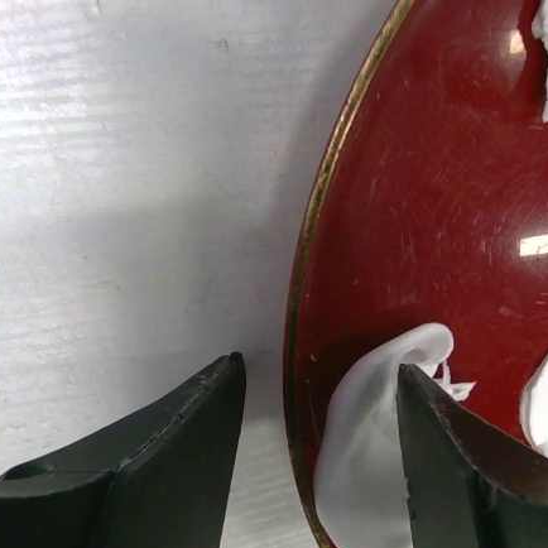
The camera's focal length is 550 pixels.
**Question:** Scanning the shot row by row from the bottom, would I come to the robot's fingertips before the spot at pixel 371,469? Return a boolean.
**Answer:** False

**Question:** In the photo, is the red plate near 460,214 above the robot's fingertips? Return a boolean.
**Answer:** True

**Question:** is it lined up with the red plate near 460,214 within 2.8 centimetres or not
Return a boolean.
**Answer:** False

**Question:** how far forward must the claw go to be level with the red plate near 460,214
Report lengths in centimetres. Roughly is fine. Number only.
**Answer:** 3

